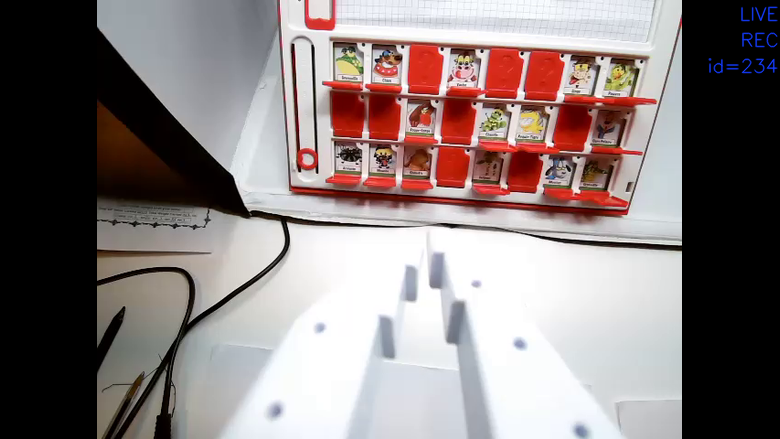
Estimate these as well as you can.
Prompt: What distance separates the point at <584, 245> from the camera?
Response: That's 29.9 centimetres.

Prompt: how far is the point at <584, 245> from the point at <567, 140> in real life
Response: 10.1 centimetres or so.

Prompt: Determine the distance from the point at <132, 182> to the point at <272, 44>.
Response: 23.0 centimetres

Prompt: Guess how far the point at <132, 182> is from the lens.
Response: Around 32.3 centimetres.

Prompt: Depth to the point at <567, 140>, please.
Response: About 27.4 centimetres from the camera.

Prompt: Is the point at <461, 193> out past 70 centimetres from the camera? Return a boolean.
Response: False

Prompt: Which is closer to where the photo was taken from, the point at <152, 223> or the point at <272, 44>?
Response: That's the point at <152, 223>.

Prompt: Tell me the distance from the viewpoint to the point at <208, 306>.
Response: The camera is 27.3 centimetres from the point at <208, 306>.

